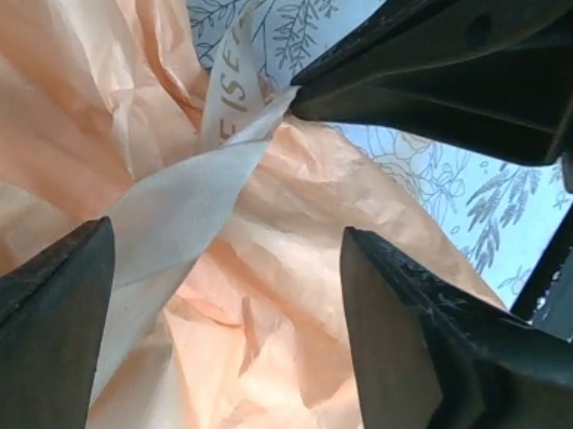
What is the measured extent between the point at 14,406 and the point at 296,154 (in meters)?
0.149

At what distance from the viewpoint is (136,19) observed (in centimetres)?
18.2

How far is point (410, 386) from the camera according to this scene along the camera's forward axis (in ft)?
0.315

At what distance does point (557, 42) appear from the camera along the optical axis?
13.8 cm

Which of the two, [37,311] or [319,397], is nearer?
[37,311]

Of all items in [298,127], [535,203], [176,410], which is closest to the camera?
[176,410]

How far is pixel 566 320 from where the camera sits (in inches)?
14.39

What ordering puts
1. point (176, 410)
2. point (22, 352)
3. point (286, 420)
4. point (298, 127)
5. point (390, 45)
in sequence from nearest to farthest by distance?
point (22, 352)
point (390, 45)
point (176, 410)
point (298, 127)
point (286, 420)

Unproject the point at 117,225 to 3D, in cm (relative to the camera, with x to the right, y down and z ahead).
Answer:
(-4.3, 0.3, 15.9)

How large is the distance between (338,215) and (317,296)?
0.029 metres

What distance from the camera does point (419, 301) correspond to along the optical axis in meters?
0.100

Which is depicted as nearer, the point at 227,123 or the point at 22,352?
the point at 22,352

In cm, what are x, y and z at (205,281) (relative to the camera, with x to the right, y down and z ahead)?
(-2.8, 2.2, 21.3)

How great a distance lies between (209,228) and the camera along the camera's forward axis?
0.537ft

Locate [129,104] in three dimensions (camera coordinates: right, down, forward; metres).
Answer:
(-0.045, -0.032, 0.179)

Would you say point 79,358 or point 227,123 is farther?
point 227,123

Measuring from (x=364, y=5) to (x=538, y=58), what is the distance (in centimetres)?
11.3

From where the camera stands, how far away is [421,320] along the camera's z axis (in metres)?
0.092

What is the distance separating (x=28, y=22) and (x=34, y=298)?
0.344 feet

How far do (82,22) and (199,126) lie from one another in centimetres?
4.5

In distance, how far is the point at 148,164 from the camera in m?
0.180

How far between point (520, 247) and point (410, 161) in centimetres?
8.9

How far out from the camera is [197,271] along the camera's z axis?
0.211 m
